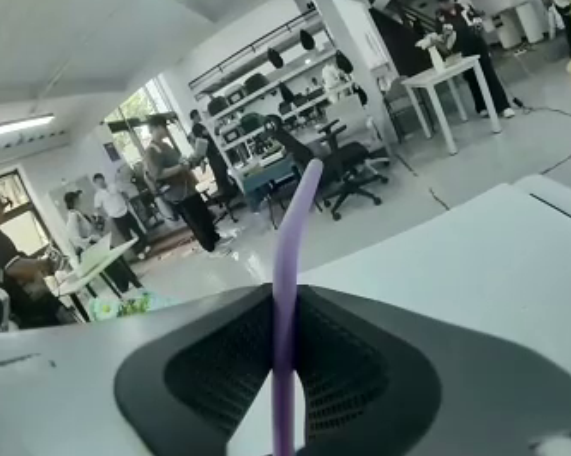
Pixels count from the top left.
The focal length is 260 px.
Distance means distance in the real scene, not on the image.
The distance separating pixel (364, 256) and pixel (74, 288) is roughly 2.00 meters.
As the crow flies, pixel (242, 270) to pixel (525, 187) is 2.31 meters.
From the viewpoint of this photo, pixel (468, 35) is 1.81 meters away.
The picture puts pixel (364, 256) at a depth of 0.46 meters.
Taking depth into account, pixel (468, 35) and pixel (83, 12) are 3.86 meters apart.
